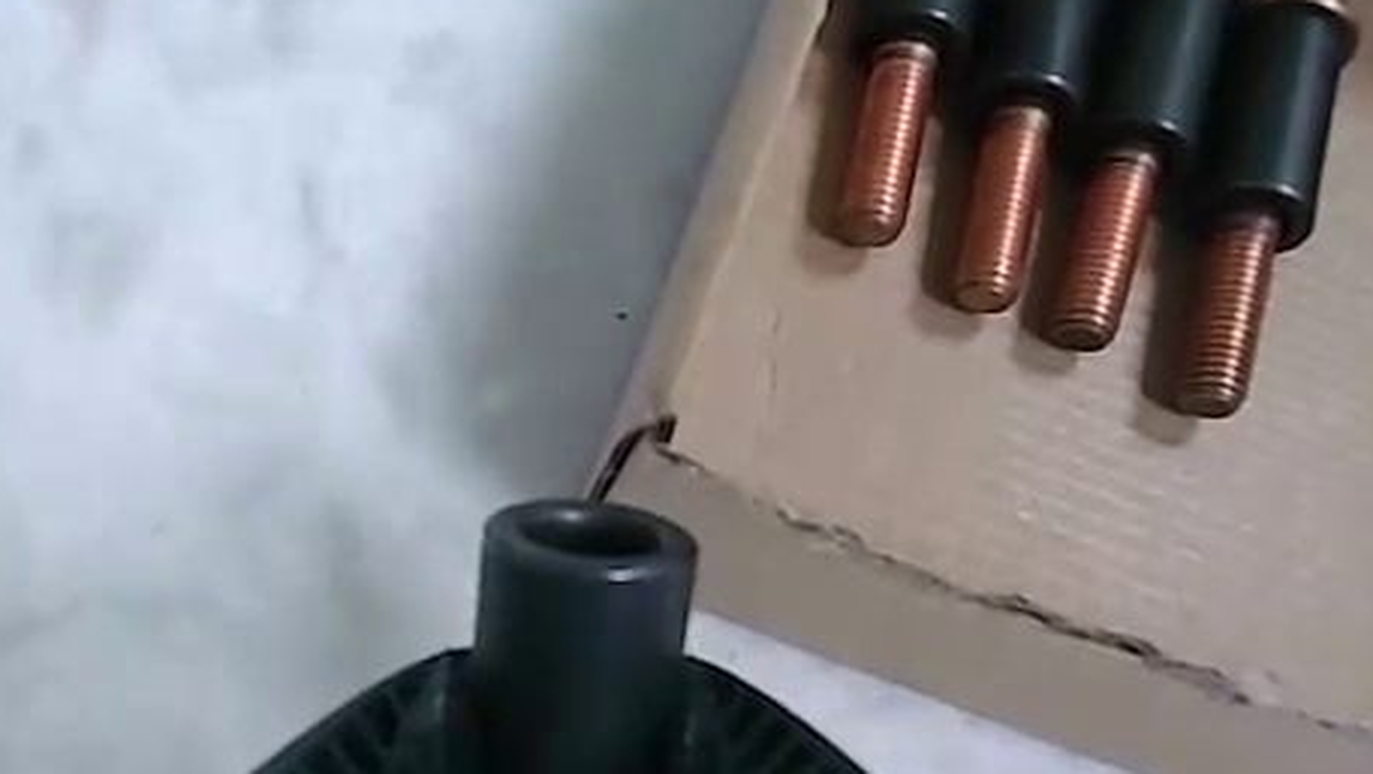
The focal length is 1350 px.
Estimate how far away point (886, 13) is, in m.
0.199
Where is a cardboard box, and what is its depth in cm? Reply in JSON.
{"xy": [1287, 609], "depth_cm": 19.4}
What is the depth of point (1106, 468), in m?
0.196
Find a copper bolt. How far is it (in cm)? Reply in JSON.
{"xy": [1232, 272], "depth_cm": 19.7}
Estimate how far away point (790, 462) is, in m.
0.188
